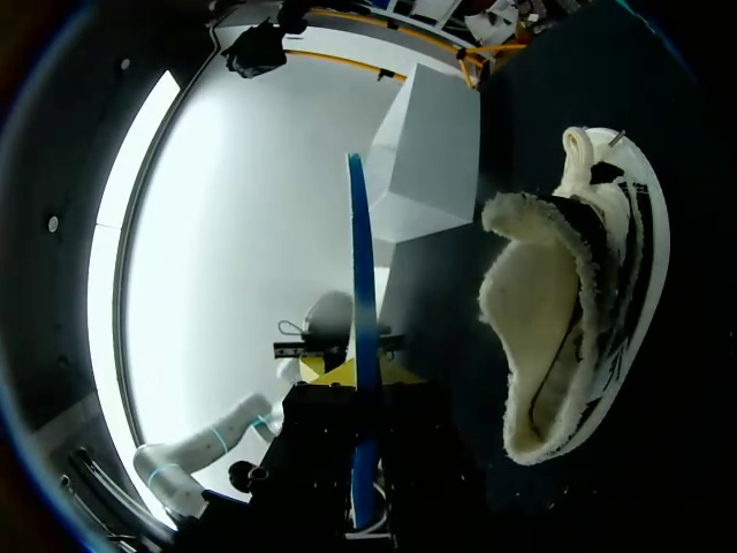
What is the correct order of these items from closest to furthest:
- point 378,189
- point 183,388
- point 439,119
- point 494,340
point 494,340
point 439,119
point 378,189
point 183,388

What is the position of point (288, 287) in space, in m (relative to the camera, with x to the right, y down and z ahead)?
(-0.494, 0.082, 1.422)

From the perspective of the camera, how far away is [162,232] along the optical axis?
3.978 ft

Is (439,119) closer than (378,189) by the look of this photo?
Yes

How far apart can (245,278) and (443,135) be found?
4.532 feet

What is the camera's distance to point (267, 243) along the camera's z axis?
1392mm

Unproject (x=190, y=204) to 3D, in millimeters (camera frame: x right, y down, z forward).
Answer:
(-1201, -465, 1262)

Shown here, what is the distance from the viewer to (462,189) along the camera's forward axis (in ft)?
1.116

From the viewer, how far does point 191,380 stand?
1.260 metres

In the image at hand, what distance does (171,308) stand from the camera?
1.243m

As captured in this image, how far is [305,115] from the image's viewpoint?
1.391m

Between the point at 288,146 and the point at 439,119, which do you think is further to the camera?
the point at 288,146

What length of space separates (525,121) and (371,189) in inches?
19.08

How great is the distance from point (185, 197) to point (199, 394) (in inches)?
54.25

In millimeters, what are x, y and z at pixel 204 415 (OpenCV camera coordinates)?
(-1216, 1039, 1257)

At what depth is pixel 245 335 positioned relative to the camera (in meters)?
1.366

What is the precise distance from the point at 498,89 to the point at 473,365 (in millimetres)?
449

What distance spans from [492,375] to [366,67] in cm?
150.4

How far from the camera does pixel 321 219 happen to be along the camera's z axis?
1.458 meters

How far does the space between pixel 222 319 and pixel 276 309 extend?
0.381m

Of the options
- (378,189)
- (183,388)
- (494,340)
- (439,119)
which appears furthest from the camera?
(183,388)

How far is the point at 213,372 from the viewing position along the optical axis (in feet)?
4.272

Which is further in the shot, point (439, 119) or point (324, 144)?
point (324, 144)
